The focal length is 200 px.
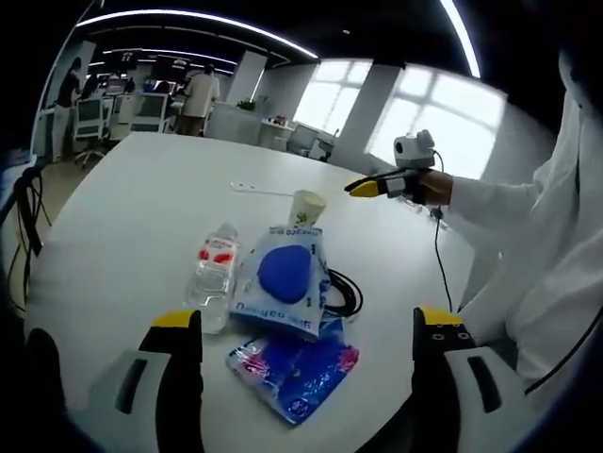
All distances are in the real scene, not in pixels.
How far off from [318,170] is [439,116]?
2199 millimetres

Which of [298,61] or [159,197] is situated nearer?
[159,197]

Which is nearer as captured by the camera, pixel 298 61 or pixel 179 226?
pixel 179 226

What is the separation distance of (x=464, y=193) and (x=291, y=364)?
15.07 inches

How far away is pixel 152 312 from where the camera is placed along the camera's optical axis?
0.16 metres

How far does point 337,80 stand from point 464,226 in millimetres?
3538

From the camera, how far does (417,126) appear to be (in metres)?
2.20

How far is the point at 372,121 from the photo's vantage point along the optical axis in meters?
2.71

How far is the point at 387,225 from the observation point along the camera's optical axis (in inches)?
29.76

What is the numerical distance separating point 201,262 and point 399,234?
69.5 cm

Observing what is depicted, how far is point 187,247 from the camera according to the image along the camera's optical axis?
27.2 centimetres

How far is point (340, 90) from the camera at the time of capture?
324.2 centimetres

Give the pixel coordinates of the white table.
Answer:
(113, 217)

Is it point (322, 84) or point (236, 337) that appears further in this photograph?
point (322, 84)

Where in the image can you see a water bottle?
(213,274)

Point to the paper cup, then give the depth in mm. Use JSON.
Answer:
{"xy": [306, 208], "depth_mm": 400}

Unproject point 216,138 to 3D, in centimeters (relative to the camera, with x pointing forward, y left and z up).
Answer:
(137.5, 73.7, 69.3)

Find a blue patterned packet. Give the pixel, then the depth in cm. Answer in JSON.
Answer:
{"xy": [294, 366], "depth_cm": 16.4}

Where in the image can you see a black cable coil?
[345,291]

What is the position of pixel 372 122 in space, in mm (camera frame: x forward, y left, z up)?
(2705, -1020, 1597)

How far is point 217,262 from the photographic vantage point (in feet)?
0.68

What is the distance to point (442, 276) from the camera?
21.82 inches
